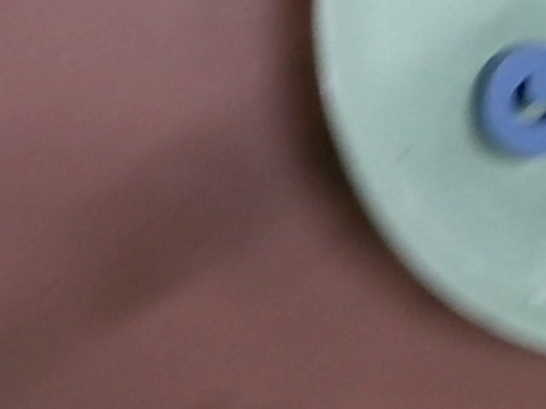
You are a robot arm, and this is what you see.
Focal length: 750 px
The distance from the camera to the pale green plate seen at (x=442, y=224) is 22 cm.
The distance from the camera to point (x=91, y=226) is 21 cm.
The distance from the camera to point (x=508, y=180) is 23 cm.
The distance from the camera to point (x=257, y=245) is 22 cm.
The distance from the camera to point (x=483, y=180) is 23 cm.
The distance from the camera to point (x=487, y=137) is 22 cm.
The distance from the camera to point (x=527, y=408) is 25 cm.
